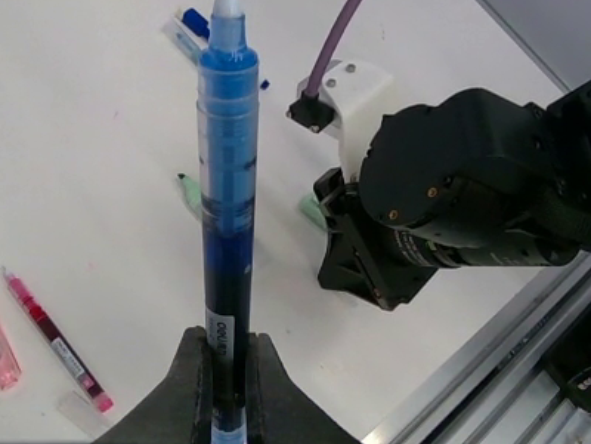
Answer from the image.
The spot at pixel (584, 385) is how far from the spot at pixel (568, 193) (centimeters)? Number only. 32.0
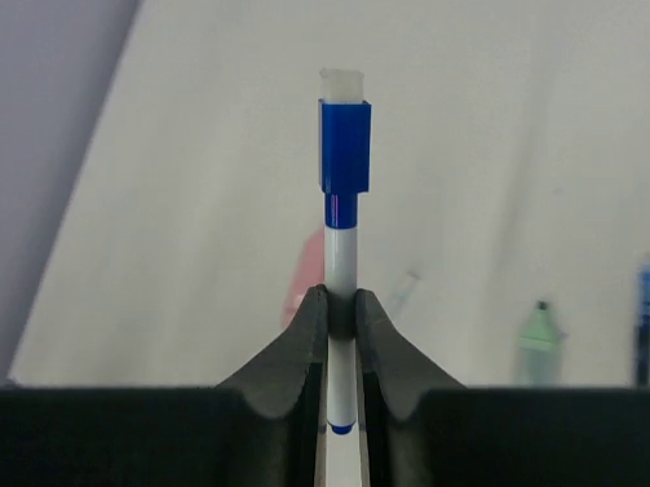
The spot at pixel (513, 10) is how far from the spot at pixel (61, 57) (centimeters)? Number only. 57.5
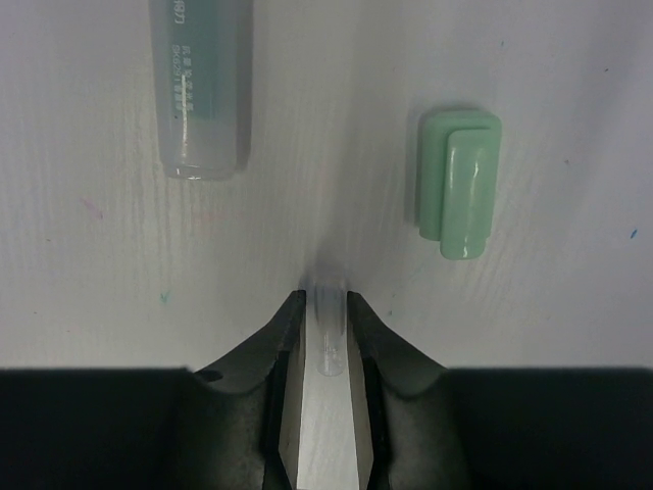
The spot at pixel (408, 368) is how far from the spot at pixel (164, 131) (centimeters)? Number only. 9.4
